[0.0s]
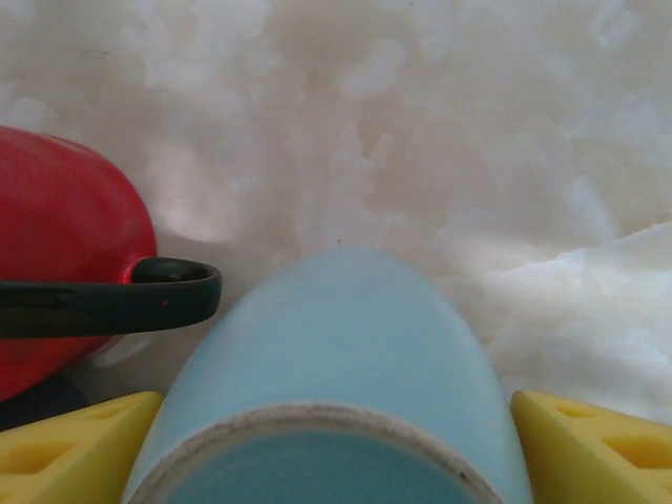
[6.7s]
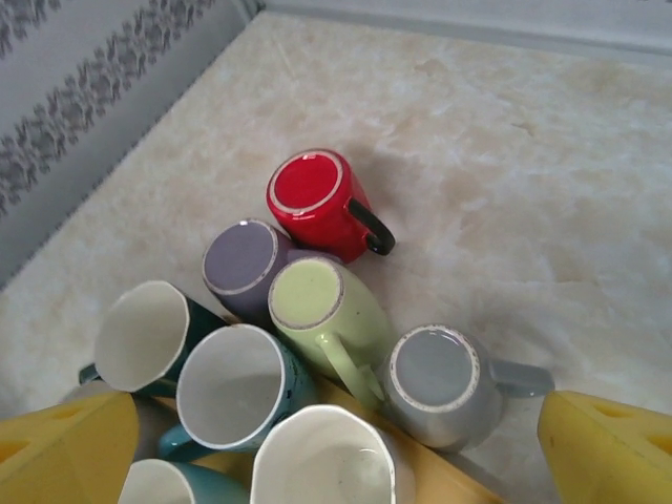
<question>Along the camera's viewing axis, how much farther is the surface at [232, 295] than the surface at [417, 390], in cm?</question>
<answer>9.4 cm</answer>
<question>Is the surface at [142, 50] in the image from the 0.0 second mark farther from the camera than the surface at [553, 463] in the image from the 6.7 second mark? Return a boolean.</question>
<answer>True</answer>
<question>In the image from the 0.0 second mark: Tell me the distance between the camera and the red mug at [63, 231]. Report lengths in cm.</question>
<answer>10.8 cm</answer>
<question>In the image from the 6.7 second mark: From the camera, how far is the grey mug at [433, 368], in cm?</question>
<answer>24.3 cm</answer>
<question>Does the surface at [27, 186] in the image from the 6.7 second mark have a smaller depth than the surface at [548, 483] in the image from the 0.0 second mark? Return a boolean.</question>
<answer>False</answer>
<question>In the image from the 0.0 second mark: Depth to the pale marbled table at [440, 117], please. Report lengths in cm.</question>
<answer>14.6 cm</answer>
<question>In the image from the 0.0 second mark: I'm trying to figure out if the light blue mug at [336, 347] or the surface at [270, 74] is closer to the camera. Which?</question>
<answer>The light blue mug at [336, 347]</answer>
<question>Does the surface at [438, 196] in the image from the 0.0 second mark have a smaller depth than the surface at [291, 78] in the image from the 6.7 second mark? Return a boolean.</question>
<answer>True</answer>
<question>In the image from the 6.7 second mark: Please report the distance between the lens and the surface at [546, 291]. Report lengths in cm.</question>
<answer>34.3 cm</answer>
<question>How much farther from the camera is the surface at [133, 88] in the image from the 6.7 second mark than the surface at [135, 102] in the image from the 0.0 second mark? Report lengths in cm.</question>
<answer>50.7 cm</answer>
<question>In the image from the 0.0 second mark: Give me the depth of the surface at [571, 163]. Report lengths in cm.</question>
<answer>14.4 cm</answer>
